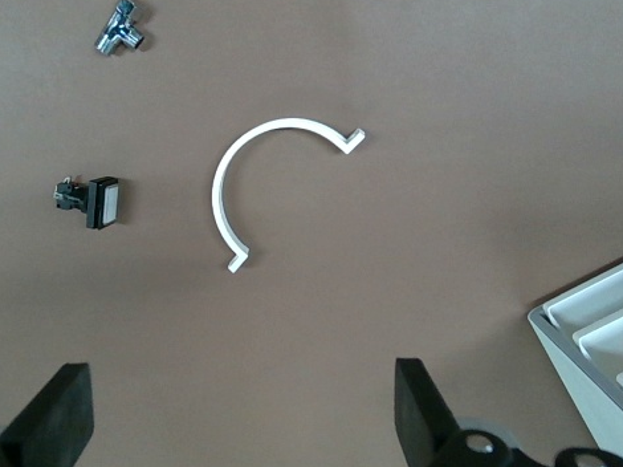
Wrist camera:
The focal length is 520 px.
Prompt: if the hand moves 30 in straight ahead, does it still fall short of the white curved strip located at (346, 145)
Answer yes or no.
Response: No

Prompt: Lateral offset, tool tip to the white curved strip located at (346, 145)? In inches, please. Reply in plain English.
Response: The left-right offset of the white curved strip located at (346, 145) with respect to the end effector is 3.1 in to the right.

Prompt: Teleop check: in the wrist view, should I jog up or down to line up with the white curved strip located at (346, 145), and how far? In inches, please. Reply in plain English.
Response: In the gripper's frame, the white curved strip located at (346, 145) sits relative to its pointing line, up or down, at 2.5 in up.

